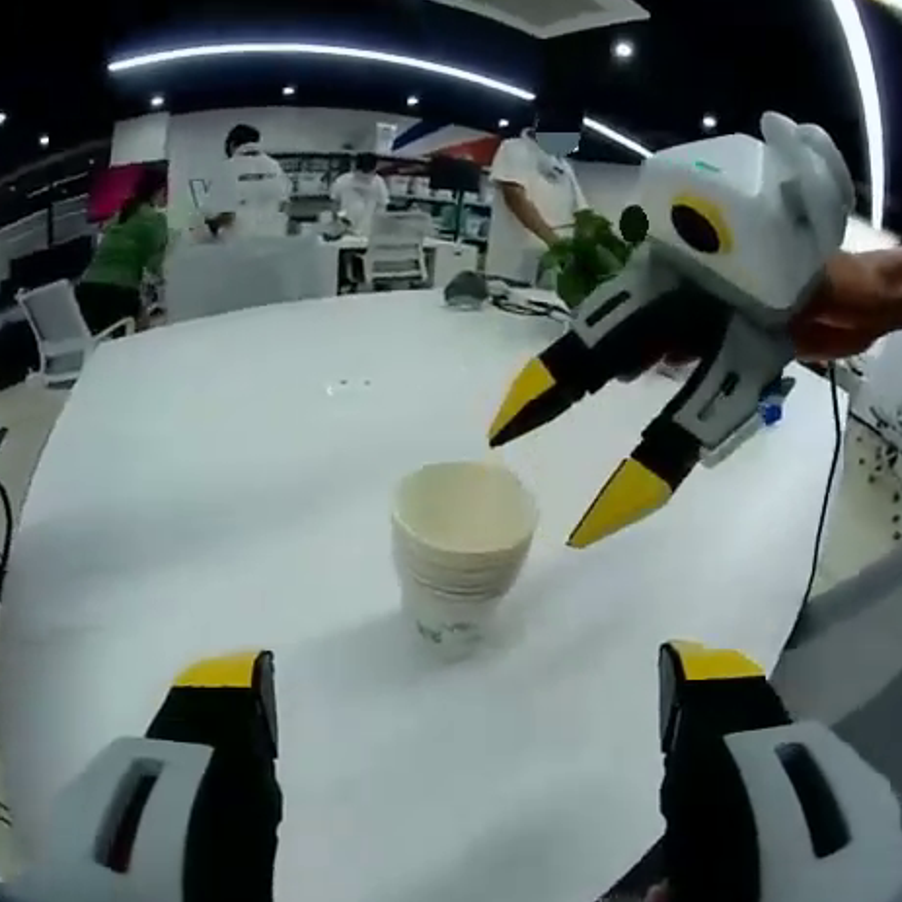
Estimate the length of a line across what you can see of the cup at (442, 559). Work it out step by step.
True size ≈ 6.8 cm
Edge pixels: (394, 559), (523, 559)
Apparent size = 523 - 394 = 129 px
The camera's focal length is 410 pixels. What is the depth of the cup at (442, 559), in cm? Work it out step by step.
Depth = focal length * true size / apparent size = 410 * 6.8 / 129 = 21.6 cm
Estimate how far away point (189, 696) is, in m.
0.068
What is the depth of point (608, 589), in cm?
32.4
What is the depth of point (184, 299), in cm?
81.9
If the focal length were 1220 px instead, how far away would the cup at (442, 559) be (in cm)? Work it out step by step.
Depth = focal length * true size / apparent size = 1220 * 6.8 / 129 = 64.3 cm
